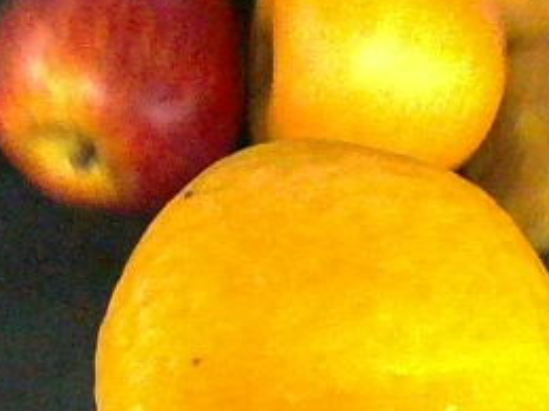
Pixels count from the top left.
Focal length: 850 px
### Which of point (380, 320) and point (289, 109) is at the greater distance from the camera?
point (289, 109)

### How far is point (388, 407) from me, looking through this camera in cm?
6.8 cm

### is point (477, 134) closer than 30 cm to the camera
yes

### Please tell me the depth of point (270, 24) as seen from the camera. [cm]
22.9 cm

